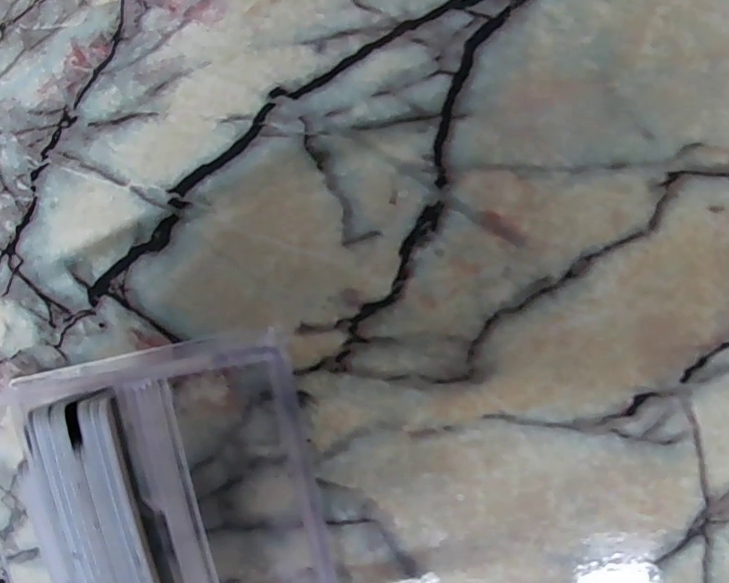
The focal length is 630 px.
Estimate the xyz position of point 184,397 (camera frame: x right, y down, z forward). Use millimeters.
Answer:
(-48, 28, 162)

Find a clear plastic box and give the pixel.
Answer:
(243, 396)

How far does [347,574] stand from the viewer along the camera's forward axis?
6.08 inches

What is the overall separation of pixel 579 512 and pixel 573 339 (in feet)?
0.14

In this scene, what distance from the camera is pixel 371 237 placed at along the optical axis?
0.15 metres

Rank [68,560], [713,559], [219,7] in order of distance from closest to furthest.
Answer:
[68,560]
[713,559]
[219,7]

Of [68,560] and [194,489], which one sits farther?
[194,489]

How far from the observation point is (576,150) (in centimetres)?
14.2

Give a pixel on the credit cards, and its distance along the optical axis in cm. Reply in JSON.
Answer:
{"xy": [105, 527], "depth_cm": 9.4}

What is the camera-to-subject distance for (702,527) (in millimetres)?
137

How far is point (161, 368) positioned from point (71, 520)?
0.07 m

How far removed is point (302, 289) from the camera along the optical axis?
15.5 centimetres

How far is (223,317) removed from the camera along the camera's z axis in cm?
16.0

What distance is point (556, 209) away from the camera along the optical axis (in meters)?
0.14

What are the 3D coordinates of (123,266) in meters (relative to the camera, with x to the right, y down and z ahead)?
(-0.067, -0.007, 0.165)

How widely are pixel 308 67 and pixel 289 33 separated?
0.01 m

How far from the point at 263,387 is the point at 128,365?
0.04 metres

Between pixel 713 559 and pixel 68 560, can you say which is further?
pixel 713 559

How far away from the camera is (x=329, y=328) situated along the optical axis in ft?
0.51
